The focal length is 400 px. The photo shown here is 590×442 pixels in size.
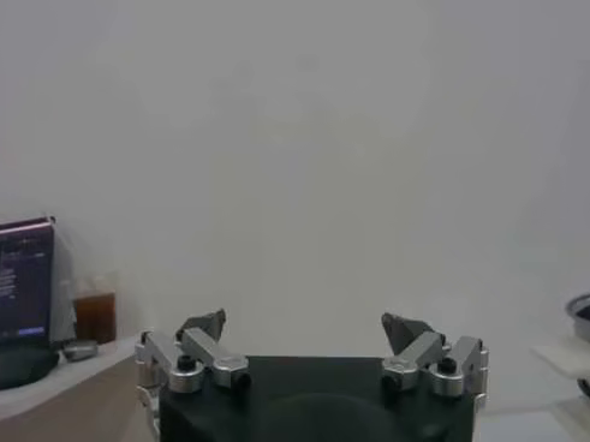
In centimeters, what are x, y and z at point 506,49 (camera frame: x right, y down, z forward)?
(36.4, -29.5, 68.0)

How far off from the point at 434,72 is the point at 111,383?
84.6 centimetres

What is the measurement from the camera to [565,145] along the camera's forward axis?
0.660 metres

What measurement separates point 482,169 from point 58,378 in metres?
0.716

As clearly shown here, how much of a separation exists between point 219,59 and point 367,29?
280 millimetres

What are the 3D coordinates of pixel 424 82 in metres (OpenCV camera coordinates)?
(0.228, -0.244, 0.697)

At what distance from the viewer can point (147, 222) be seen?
766 mm

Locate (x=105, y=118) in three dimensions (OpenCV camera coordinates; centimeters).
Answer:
(-37.9, -20.5, 78.2)

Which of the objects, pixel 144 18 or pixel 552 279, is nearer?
pixel 552 279

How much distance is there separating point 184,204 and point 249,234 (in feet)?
0.461

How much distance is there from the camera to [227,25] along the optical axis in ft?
2.461

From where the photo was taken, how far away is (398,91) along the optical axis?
0.703 m

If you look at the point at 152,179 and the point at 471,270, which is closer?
the point at 471,270

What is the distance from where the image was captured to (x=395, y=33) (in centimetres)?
70.7

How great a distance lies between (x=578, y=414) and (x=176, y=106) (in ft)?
2.455

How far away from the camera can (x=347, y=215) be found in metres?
0.710

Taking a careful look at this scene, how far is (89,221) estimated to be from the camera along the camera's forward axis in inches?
30.88

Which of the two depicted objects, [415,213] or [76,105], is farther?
[76,105]

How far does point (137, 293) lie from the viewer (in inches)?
30.21

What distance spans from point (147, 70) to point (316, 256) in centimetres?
49.1

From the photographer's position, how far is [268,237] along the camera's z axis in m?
0.731
